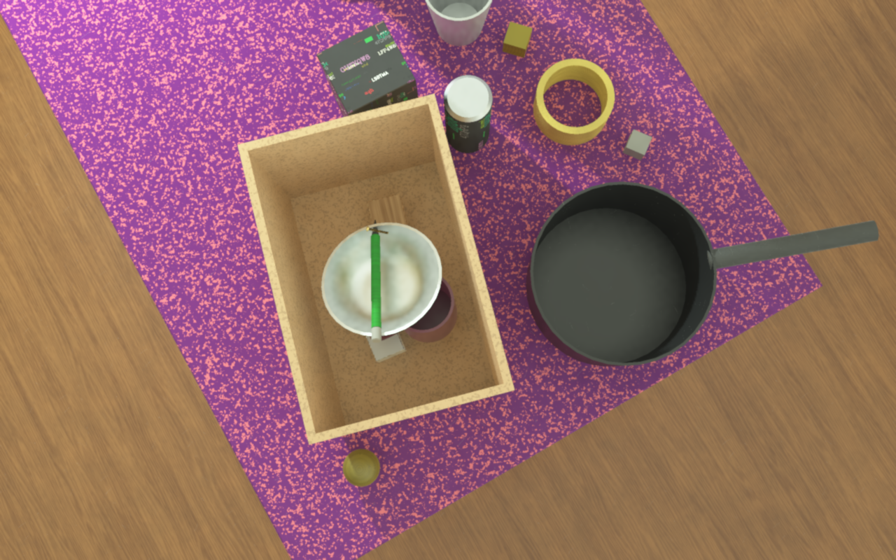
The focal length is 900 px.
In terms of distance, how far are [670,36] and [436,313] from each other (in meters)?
1.12

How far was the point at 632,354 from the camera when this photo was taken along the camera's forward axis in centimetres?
106.1

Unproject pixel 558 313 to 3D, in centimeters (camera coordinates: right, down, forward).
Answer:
(13.2, 4.1, 106.9)

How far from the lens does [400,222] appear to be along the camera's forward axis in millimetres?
1048

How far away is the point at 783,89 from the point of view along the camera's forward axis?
187.8 cm

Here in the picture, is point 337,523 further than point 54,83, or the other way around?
point 54,83

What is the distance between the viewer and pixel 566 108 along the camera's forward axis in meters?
1.11

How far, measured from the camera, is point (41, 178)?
1.88 metres

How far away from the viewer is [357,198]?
43.03 inches

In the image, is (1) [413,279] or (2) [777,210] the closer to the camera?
(1) [413,279]

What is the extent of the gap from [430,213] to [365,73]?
0.23 meters

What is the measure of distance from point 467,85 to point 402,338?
30.7cm

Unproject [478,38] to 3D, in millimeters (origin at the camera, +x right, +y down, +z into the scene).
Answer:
(38, -302, 1120)

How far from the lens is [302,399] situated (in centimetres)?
84.7

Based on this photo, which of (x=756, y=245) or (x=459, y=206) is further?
(x=756, y=245)

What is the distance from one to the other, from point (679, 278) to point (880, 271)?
0.97 meters

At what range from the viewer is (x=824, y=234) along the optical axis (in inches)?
37.17
